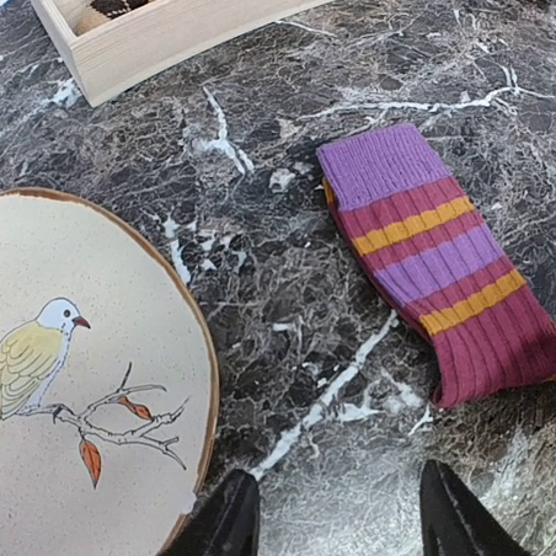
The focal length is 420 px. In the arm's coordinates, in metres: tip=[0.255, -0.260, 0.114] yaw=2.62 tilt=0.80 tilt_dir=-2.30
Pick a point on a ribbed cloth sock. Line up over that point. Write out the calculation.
Ribbed cloth sock: at (421, 241)
Spot straight below the gripper: (290, 449)
Gap right in the image ≈ 0.066 m
Gap up in the image ≈ 0.105 m
Image right, in the arm's axes = (cos(yaw), sin(yaw)) = (cos(2.62), sin(2.62)) = (-0.867, 0.498)
Image up, in the arm's axes = (-sin(yaw), cos(yaw)) = (-0.498, -0.867)
Move = gap right × image right + gap up × image up = 0.066 × (-0.867, 0.498) + 0.105 × (-0.498, -0.867) = (-0.110, -0.058) m
Target = tip + move = (0.255, -0.260) + (-0.110, -0.058) = (0.145, -0.318) m
Length of the move = √((-0.110)² + (-0.058)²) = 0.124 m
Already lined up (within 0.02 m)? 0.124 ≥ 0.02, so no
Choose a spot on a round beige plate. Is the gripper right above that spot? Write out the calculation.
Round beige plate: at (83, 364)
Spot straight below the gripper: (290, 449)
Gap right in the image ≈ -0.100 m
Gap up in the image ≈ 0.033 m
Image right, in the arm's axes = (cos(yaw), sin(yaw)) = (cos(2.62), sin(2.62)) = (-0.867, 0.498)
Image up, in the arm's axes = (-sin(yaw), cos(yaw)) = (-0.498, -0.867)
Move = gap right × image right + gap up × image up = -0.100 × (-0.867, 0.498) + 0.033 × (-0.498, -0.867) = (0.070, -0.078) m
Target = tip + move = (0.255, -0.260) + (0.070, -0.078) = (0.325, -0.338) m
Length of the move = √(0.070² + (-0.078)²) = 0.105 m
Lined up (within 0.02 m)? 0.105 ≥ 0.02, so no
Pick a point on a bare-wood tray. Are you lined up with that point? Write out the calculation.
Bare-wood tray: at (210, 5)
Spot straight below the gripper: (290, 449)
Gap right in the image ≈ -0.062 m
Gap up in the image ≈ 0.244 m
Image right, in the arm's axes = (cos(yaw), sin(yaw)) = (cos(2.62), sin(2.62)) = (-0.867, 0.498)
Image up, in the arm's axes = (-sin(yaw), cos(yaw)) = (-0.498, -0.867)
Move = gap right × image right + gap up × image up = -0.062 × (-0.867, 0.498) + 0.244 × (-0.498, -0.867) = (-0.068, -0.242) m
Target = tip + move = (0.255, -0.260) + (-0.068, -0.242) = (0.187, -0.502) m
Length of the move = √((-0.068)² + (-0.242)²) = 0.251 m
Lined up (within 0.02 m)? 0.251 ≥ 0.02, so no
